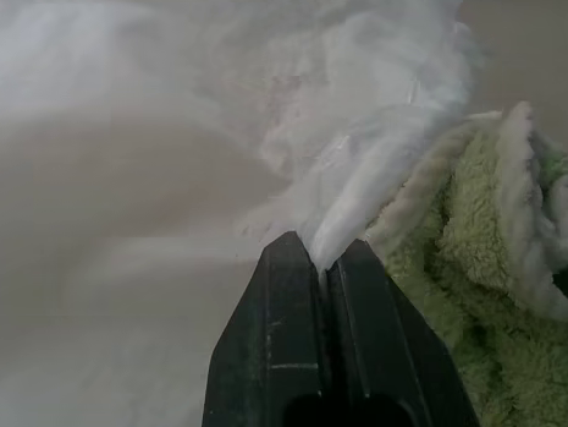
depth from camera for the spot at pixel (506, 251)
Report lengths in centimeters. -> 10.2 cm
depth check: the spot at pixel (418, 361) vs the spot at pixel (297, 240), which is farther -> the spot at pixel (297, 240)
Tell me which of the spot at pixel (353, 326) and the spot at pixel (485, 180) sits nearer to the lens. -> the spot at pixel (353, 326)
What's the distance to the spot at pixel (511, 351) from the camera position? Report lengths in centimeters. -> 11.9 cm
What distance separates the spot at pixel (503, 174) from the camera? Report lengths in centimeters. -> 10.2 cm
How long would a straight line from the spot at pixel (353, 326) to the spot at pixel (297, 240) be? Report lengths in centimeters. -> 2.2 cm
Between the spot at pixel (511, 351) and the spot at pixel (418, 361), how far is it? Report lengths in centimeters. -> 7.0 cm
